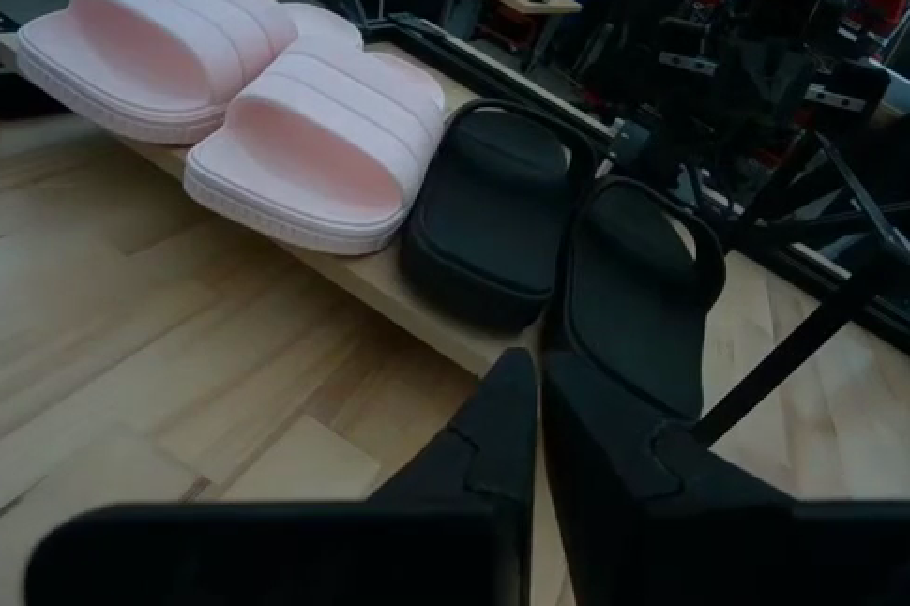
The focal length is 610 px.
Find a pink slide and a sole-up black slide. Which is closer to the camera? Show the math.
Pink slide: at (310, 167), depth ≈ 29.0 cm
Sole-up black slide: at (509, 177), depth ≈ 38.0 cm
Compare the depths: 29.0 < 38.0
Closer: pink slide
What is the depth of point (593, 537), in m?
0.075
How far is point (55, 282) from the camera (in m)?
0.270
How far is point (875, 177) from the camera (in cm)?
210.2
